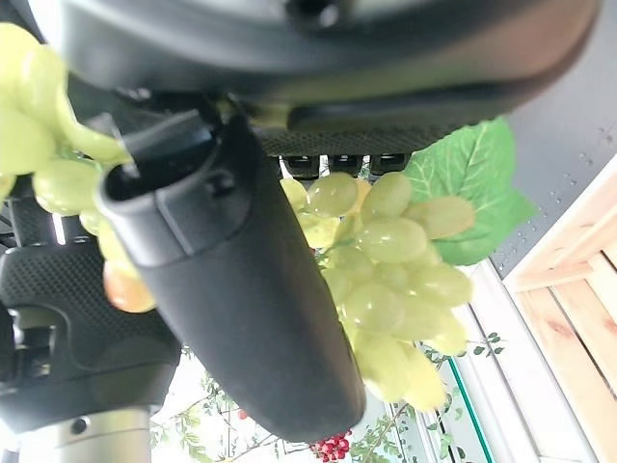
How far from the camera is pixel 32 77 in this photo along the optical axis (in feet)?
0.306

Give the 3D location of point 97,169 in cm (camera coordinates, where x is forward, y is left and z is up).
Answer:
(10.3, 7.5, 2.5)

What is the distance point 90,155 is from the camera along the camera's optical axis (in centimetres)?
9.8

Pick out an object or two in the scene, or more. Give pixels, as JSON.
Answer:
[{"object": "grapes", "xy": [396, 259]}, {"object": "green leaf", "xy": [473, 188]}]

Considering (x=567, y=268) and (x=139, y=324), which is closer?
(x=139, y=324)

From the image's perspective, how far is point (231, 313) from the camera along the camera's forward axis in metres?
0.059

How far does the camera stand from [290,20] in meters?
0.038

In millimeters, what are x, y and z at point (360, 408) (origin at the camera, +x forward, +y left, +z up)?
(89, -16, -52)

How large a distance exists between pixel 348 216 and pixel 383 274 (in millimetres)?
28

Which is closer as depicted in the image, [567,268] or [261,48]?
[261,48]

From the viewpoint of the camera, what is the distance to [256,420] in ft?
0.253

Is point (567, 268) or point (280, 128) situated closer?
point (280, 128)

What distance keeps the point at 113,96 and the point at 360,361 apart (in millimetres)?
105

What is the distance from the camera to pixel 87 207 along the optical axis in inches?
4.24

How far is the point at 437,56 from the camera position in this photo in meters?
0.041

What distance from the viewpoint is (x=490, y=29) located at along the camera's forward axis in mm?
38

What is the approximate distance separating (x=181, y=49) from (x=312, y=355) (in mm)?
65

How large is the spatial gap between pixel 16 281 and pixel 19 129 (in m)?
0.087
